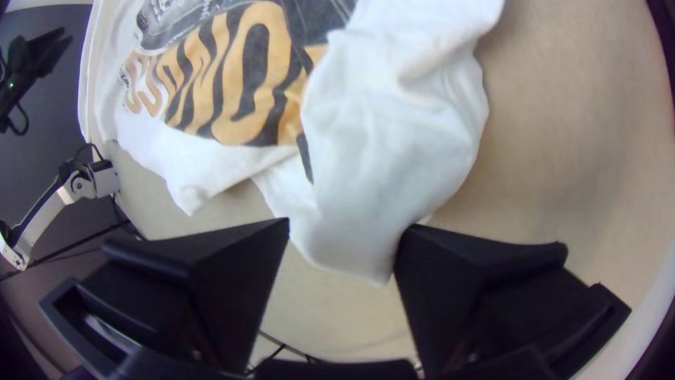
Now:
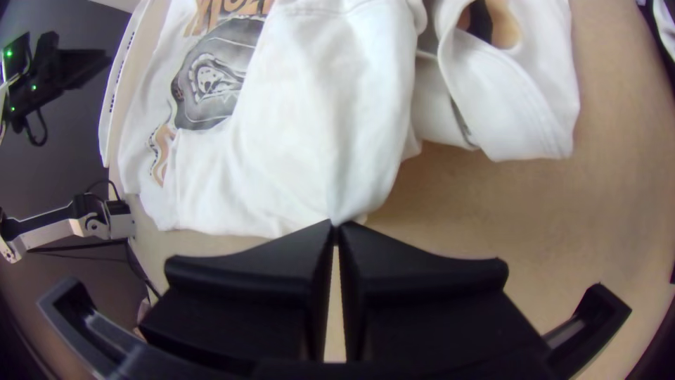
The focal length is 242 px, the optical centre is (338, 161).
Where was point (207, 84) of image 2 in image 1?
[167, 3]
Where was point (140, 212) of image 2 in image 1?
[121, 156]
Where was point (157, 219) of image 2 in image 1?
[133, 149]
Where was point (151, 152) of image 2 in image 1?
[123, 84]
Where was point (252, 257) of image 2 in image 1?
on the gripper
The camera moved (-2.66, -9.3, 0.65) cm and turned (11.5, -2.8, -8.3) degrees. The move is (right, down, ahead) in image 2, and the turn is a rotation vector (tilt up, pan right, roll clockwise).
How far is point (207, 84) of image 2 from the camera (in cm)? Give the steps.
Same point in image 1: (167, 3)
Lens distortion: too large to triangulate
Depth: about 22.2 cm
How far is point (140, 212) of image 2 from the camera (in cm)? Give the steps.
Same point in image 1: (121, 156)
Lens distortion: too large to triangulate
Depth: about 32.6 cm
